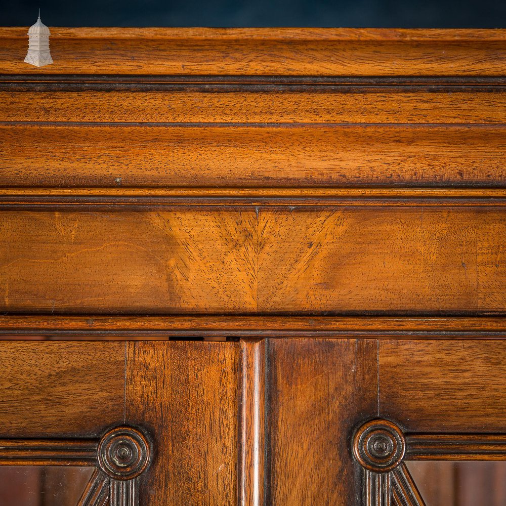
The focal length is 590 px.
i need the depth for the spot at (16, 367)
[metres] 0.414 metres or so.
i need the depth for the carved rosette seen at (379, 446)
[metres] 0.413 metres or so.
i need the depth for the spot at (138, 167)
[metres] 0.413 metres or so.
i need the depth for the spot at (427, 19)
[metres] 0.424 metres or so.
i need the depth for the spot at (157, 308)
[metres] 0.418 metres or so.
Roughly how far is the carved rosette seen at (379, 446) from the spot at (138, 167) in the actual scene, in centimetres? I get 25.9 centimetres.
